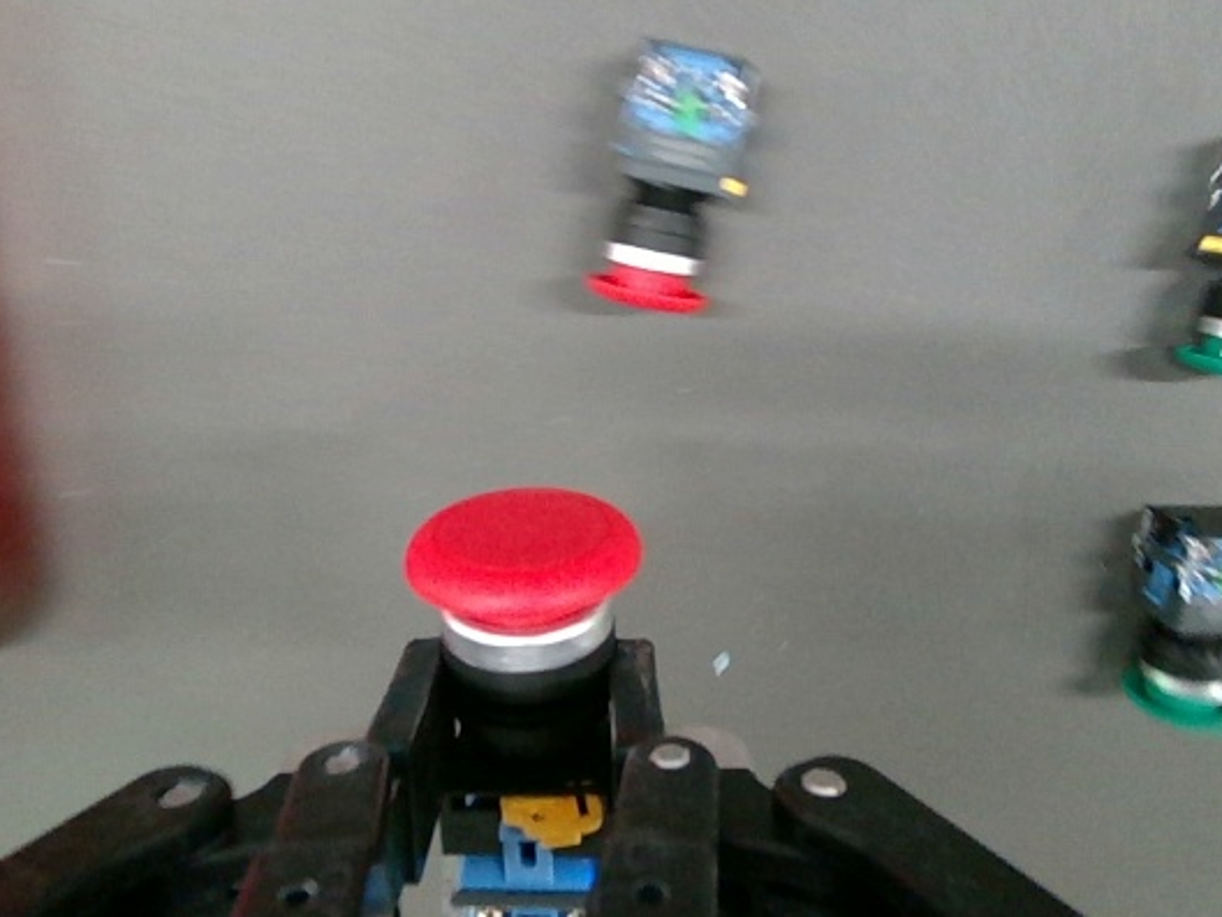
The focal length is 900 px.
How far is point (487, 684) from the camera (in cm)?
13.9
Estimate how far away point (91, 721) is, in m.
0.356
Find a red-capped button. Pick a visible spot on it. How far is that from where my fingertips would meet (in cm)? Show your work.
Where the fingertips would meet: at (531, 731), depth ≈ 16.4 cm
Red-capped button: at (517, 561), depth ≈ 13.6 cm
Ahead = object depth − fingertip depth = 13.6 − 16.4 = -2.8 cm
Right of the fingertips ≈ 0.0 cm
Down from the fingertips ≈ -3.7 cm
Straight-line distance = √(ahead² + right² + down²) = √((-2.8)² + 0.0² + (-3.7)²) = 4.6 cm
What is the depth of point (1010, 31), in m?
0.277
